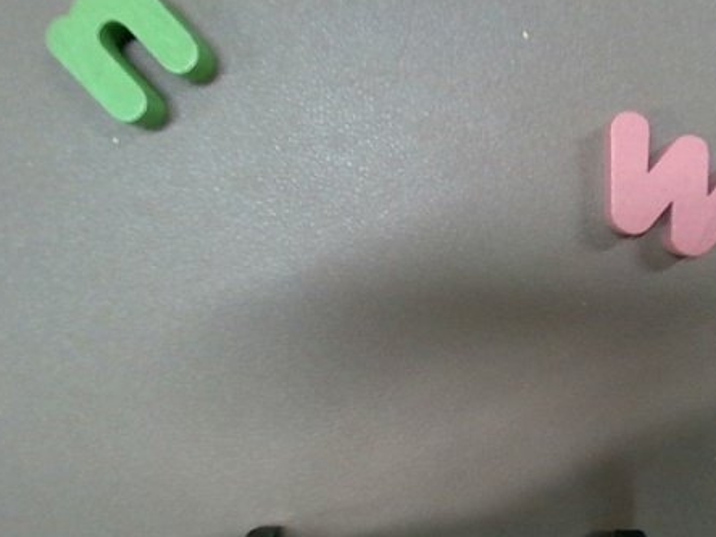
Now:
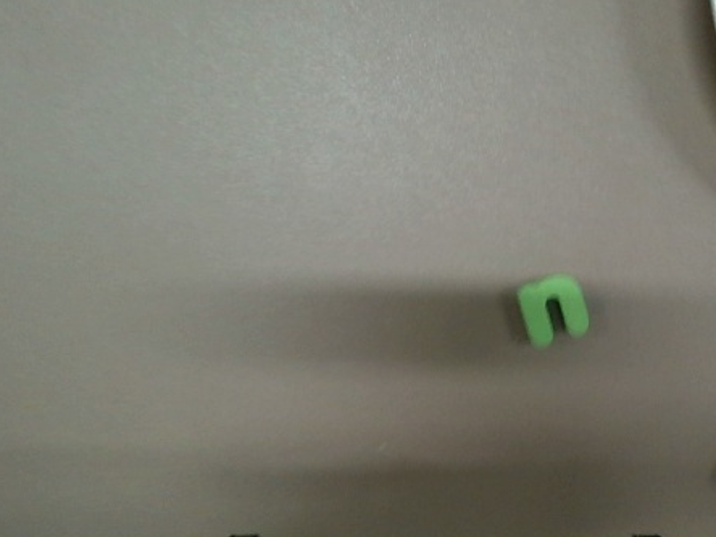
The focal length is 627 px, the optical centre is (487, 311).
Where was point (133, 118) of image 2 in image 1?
out of view
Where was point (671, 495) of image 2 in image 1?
[526, 295]
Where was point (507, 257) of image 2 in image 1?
[20, 1]
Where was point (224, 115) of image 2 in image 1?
out of view
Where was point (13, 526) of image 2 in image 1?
out of view
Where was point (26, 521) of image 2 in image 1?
out of view
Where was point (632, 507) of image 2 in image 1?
[467, 343]
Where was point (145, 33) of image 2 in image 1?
out of view
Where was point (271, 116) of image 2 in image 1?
out of view
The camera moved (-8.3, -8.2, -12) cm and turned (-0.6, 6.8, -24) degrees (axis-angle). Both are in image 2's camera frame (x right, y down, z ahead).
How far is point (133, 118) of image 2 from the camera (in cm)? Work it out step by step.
Match in image 1: out of view, so can't triangulate
Depth by eye ~ 21.6 cm
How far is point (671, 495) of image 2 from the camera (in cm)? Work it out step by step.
Match in image 1: (526, 295)
Lens distortion: small
Corrected for the turn = (526, 295) rotated by (0.6, -6.8, 24) degrees = (458, 290)
Disparity in x = 458 - 671 = -213 px
Pixels from centre = 458 - 487 = -29 px
Depth = (focal length * move right - pixels from centre * move ahead) / disparity = (627 * (-8.3) - (-29) * (-12)) / (-213) = (-5204.1 - 348) / (-213) = -5552.1 / (-213) = 26.1 cm
